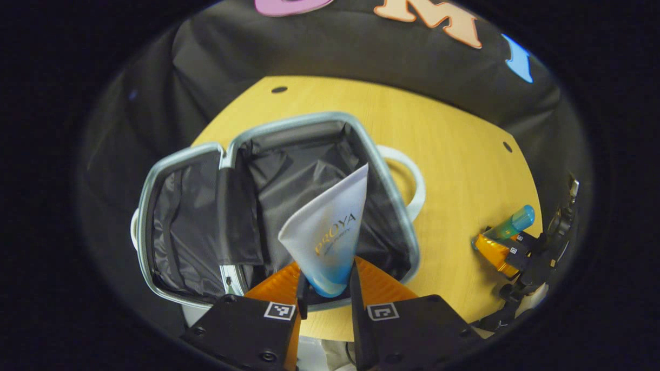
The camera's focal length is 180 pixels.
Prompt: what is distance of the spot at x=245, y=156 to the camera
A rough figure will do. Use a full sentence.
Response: The spot at x=245, y=156 is at a depth of 0.28 metres.

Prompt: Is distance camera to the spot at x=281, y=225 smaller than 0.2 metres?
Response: No

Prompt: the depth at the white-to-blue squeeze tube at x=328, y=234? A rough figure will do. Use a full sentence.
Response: The white-to-blue squeeze tube at x=328, y=234 is at a depth of 0.08 metres.

